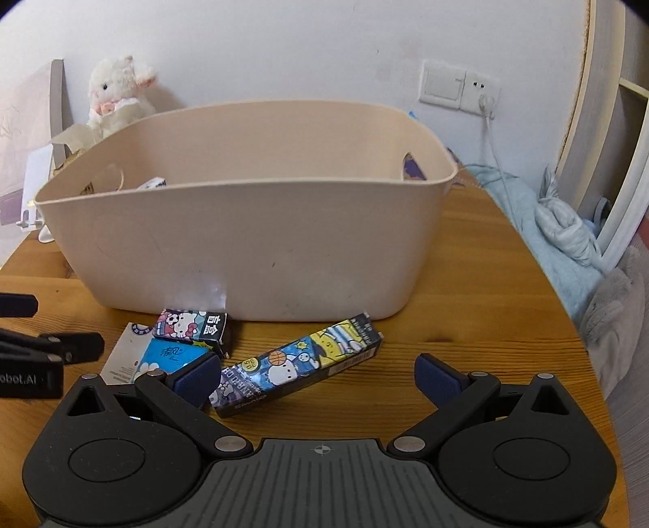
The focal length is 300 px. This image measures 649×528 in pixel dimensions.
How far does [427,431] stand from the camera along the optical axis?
0.205ft

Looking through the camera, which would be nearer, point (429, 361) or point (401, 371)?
point (429, 361)

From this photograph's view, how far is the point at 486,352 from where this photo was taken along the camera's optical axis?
20.3 cm

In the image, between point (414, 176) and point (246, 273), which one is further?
point (414, 176)

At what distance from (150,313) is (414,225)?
0.677ft

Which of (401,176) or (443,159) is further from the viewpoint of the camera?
(401,176)

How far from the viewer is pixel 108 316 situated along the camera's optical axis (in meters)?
0.211

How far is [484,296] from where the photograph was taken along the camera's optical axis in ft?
0.800

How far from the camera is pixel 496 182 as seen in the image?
54.1cm

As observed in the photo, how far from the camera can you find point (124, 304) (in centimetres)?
20.0

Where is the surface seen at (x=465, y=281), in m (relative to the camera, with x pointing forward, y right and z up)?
(0.257, 0.129, 0.004)

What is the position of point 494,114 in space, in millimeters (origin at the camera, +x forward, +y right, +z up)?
(477, 348, 353)

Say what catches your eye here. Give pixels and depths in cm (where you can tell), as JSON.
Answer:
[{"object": "cable", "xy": [486, 120]}, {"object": "blue tissue pack", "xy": [170, 360], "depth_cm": 16.8}, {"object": "long cartoon-printed box", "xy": [300, 362], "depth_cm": 17.1}, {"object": "Hello Kitty box", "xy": [191, 327], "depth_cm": 18.4}, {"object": "beige plastic basket", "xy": [252, 244], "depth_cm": 14.9}]

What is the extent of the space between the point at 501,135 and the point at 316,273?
1.992 ft

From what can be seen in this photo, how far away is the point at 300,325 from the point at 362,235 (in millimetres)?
95

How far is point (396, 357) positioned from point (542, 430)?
0.492 feet

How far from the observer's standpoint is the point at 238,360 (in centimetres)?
19.5

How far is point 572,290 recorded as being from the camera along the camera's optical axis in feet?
1.245
